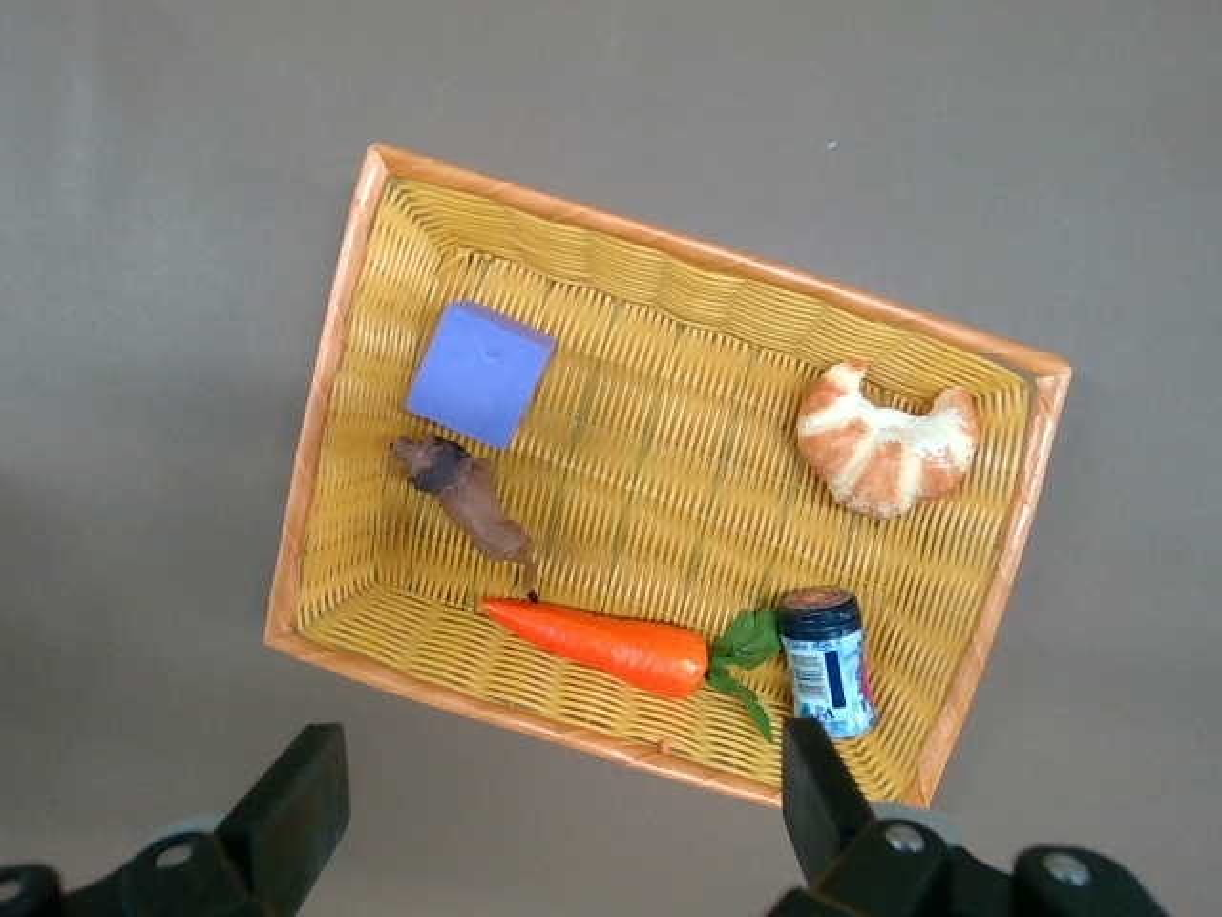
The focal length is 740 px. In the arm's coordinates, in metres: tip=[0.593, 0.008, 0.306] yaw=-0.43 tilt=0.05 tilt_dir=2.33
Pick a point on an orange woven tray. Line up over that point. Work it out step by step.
Orange woven tray: pixel (663, 495)
Spot straight below the gripper: (618, 510)
Offset right in the image ≈ 0.028 m
Offset up in the image ≈ 0.008 m
Image right, in the arm's axes = (cos(yaw), sin(yaw)) = (cos(-0.43), sin(-0.43)) = (0.909, -0.417)
Image up, in the arm's axes = (-sin(yaw), cos(yaw)) = (0.417, 0.909)
Move = offset right · image right + offset up · image up = 0.028 · (0.909, -0.417) + 0.008 · (0.417, 0.909) = (0.029, -0.004) m
Goal = tip + move = (0.593, 0.008) + (0.029, -0.004) = (0.622, 0.004) m
Length of the move = √(0.029² + (-0.004)²) = 0.029 m
Lined up before moving (within 0.02 m)? 0.029 ≥ 0.02, so no
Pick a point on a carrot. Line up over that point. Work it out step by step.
Carrot: pixel (663, 660)
Spot straight below the gripper: (618, 510)
Offset right in the image ≈ 0.027 m
Offset up in the image ≈ -0.085 m
Image right, in the arm's axes = (cos(yaw), sin(yaw)) = (cos(-0.43), sin(-0.43)) = (0.909, -0.417)
Image up, in the arm's axes = (-sin(yaw), cos(yaw)) = (0.417, 0.909)
Move = offset right · image right + offset up · image up = 0.027 · (0.909, -0.417) + (-0.085) · (0.417, 0.909) = (-0.011, -0.089) m
Goal = tip + move = (0.593, 0.008) + (-0.011, -0.089) = (0.582, -0.081) m
Length of the move = √((-0.011)² + (-0.089)²) = 0.090 m
Lined up before moving (within 0.02 m)? 0.090 ≥ 0.02, so no
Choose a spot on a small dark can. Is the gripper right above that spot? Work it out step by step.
Small dark can: pixel (821, 619)
Spot straight below the gripper: (618, 510)
Offset right in the image ≈ 0.117 m
Offset up in the image ≈ -0.059 m
Image right, in the arm's axes = (cos(yaw), sin(yaw)) = (cos(-0.43), sin(-0.43)) = (0.909, -0.417)
Image up, in the arm's axes = (-sin(yaw), cos(yaw)) = (0.417, 0.909)
Move = offset right · image right + offset up · image up = 0.117 · (0.909, -0.417) + (-0.059) · (0.417, 0.909) = (0.082, -0.102) m
Goal = tip + move = (0.593, 0.008) + (0.082, -0.102) = (0.675, -0.094) m
Length of the move = √(0.082² + (-0.102)²) = 0.131 m
Lined up (within 0.02 m)? 0.131 ≥ 0.02, so no
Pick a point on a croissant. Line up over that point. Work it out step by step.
Croissant: pixel (884, 459)
Spot straight below the gripper: (618, 510)
Offset right in the image ≈ 0.149 m
Offset up in the image ≈ 0.034 m
Image right, in the arm's axes = (cos(yaw), sin(yaw)) = (cos(-0.43), sin(-0.43)) = (0.909, -0.417)
Image up, in the arm's axes = (-sin(yaw), cos(yaw)) = (0.417, 0.909)
Move = offset right · image right + offset up · image up = 0.149 · (0.909, -0.417) + 0.034 · (0.417, 0.909) = (0.150, -0.031) m
Goal = tip + move = (0.593, 0.008) + (0.150, -0.031) = (0.743, -0.023) m
Length of the move = √(0.150² + (-0.031)²) = 0.153 m
Lined up before moving (within 0.02 m)? 0.153 ≥ 0.02, so no
